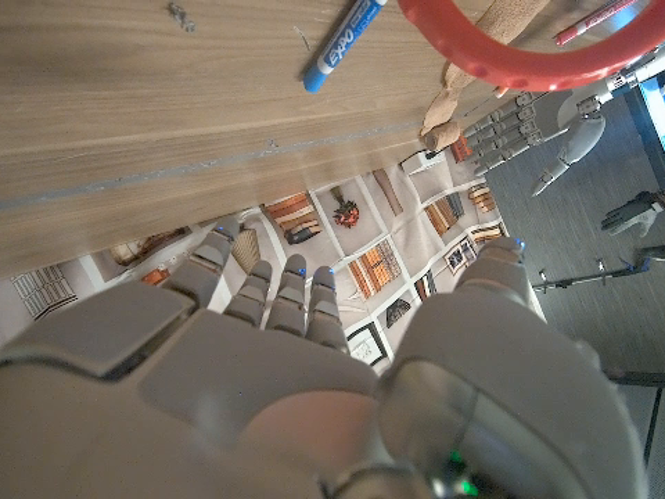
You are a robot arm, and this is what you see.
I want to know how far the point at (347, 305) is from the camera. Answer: About 801 mm.
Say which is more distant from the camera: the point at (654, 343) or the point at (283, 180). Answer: The point at (654, 343).
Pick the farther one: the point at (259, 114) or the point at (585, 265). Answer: The point at (585, 265).
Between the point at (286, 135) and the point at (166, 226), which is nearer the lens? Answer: The point at (286, 135).
